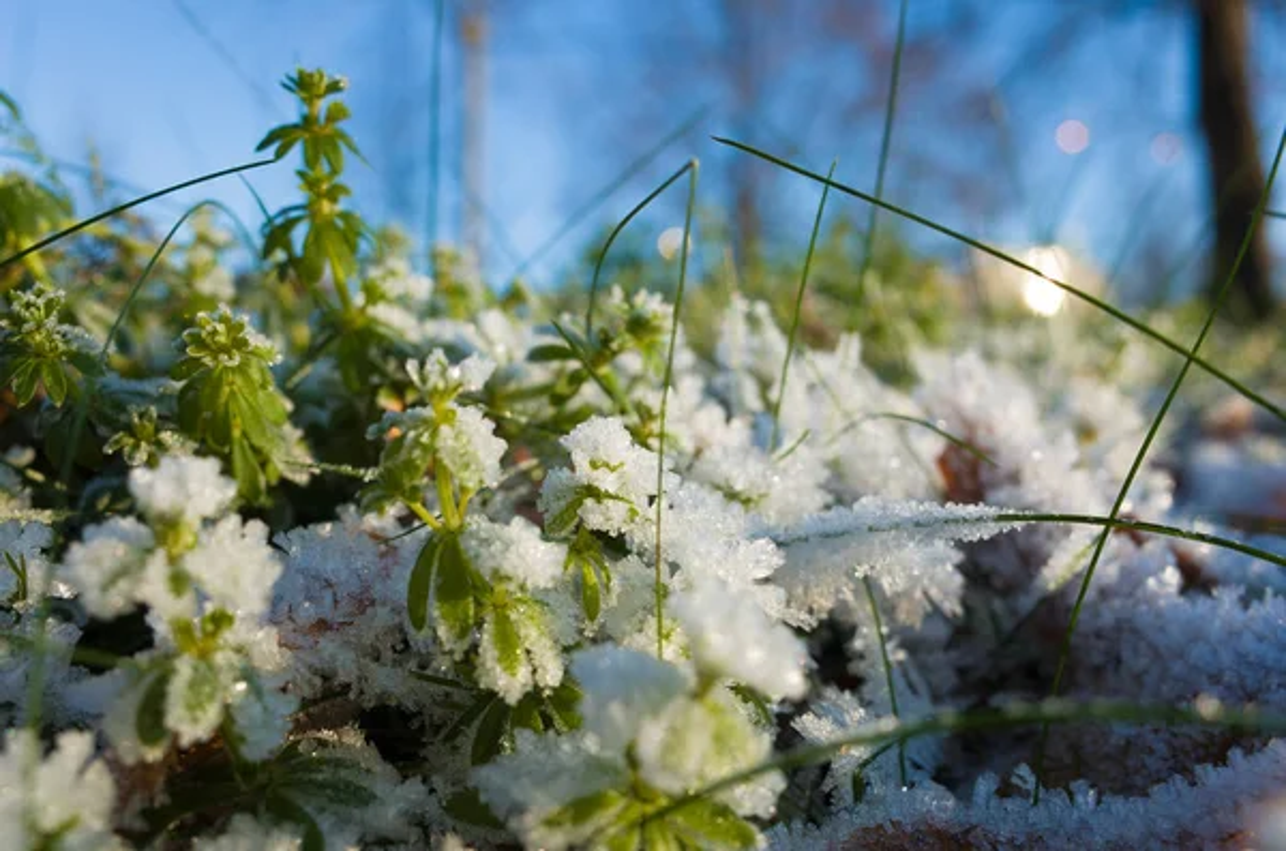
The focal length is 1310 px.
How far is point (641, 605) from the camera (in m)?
0.192
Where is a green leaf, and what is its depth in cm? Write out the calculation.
Position in the image: (455, 590)
Edges: (451, 534), (459, 639)
Span in the image = sqrt((459 - 451)**2 + (639 - 534)**2) = 105 px
Actual span ~ 1.4 cm
Distance from the camera = focal length * actual span / span in the image = 1310 * 1.4 / 105 = 17.5 cm
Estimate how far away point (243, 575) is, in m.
0.160
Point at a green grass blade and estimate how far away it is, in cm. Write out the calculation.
Position in the image: (663, 406)
Edges: (659, 654), (693, 161)
Span in the image = sqrt((693 - 659)**2 + (654 - 161)**2) = 494 px
Actual span ~ 6.8 cm
Distance from the camera = focal length * actual span / span in the image = 1310 * 6.8 / 494 = 18.0 cm
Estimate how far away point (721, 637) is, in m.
0.148
